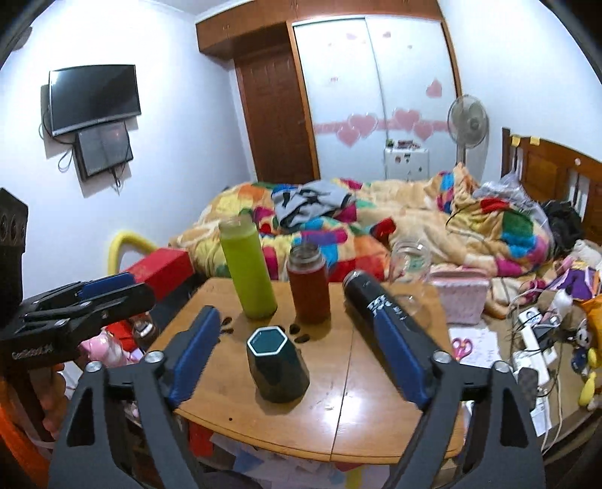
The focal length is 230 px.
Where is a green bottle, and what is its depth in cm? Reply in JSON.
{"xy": [239, 236], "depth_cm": 33.6}
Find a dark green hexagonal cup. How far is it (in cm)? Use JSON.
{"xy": [277, 365], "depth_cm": 23.0}
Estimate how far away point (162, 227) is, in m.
1.562
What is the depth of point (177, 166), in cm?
168.4
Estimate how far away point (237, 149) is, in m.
2.669
